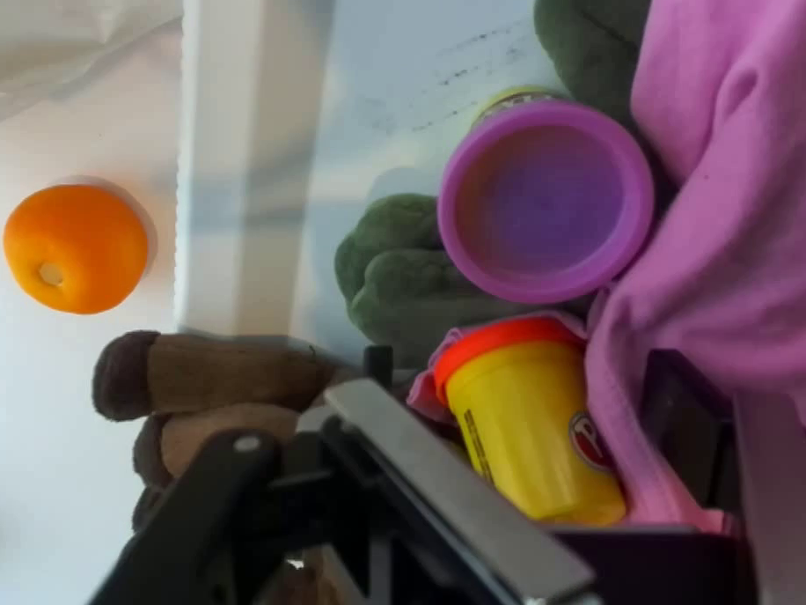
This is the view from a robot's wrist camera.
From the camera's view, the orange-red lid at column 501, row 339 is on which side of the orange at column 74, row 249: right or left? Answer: right
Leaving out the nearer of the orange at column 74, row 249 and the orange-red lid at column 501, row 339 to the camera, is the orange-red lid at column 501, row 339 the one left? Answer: no
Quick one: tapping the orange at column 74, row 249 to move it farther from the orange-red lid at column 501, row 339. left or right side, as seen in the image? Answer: right
